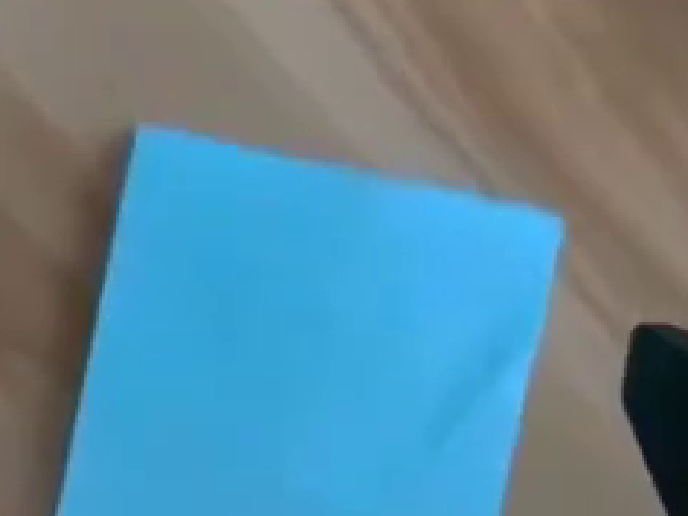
Can you measure the light-blue notepad at pixel (309, 378) to the spot at (587, 1)? Give it in m. No need to be exact. Just the number.
0.09
Calculate the distance from the spot at (570, 442) to the spot at (547, 352). Give it in m. No need to be exact. Just the number.
0.02
What distance separates the spot at (387, 497) from the spot at (10, 372)? Give it in m. No need to be exact. Just the number.
0.07
distance from camera to the light-blue notepad at pixel (309, 378)? Give it in m. No need to be exact. Just the number.
0.17
What's the depth to the spot at (570, 442)? Give it in m. No need to be exact. Just the number.
0.19
Depth ordering question: the spot at (166, 152) in front of the spot at (547, 352) relative to the camera?
yes
Let me know the depth of the spot at (108, 308). Give it in m. No need to be exact. Just the number.
0.15
